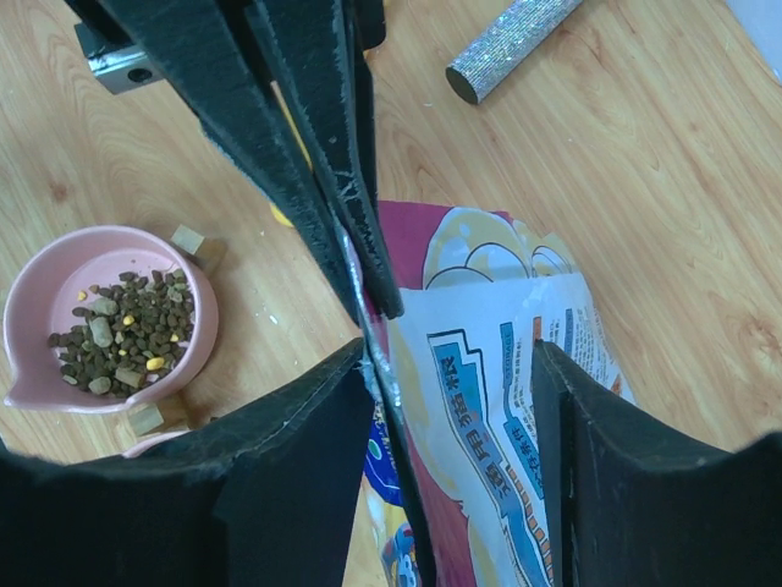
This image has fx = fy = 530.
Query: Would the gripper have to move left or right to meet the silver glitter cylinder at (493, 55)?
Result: right
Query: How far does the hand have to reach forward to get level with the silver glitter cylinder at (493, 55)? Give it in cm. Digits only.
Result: 33.1
